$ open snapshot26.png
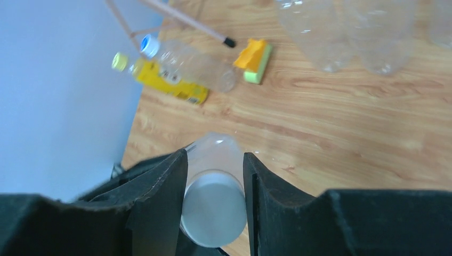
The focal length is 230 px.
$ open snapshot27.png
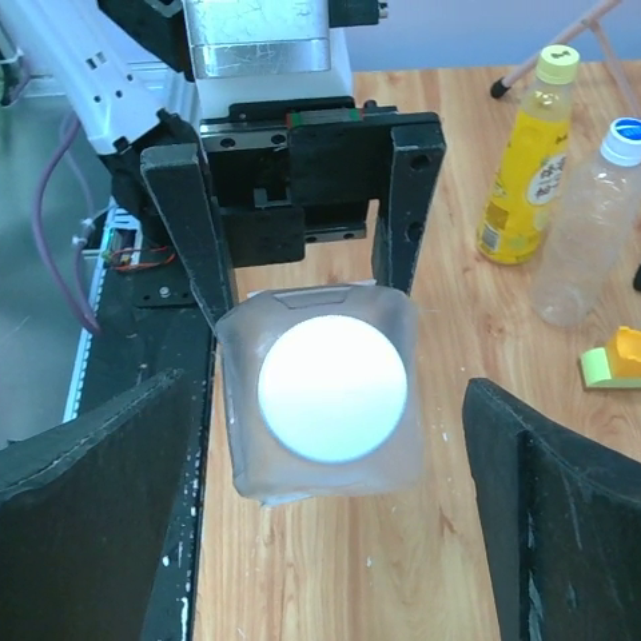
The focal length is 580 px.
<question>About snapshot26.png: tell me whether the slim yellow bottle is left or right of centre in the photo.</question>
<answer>left</answer>
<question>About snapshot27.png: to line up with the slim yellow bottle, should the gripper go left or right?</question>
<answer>right</answer>
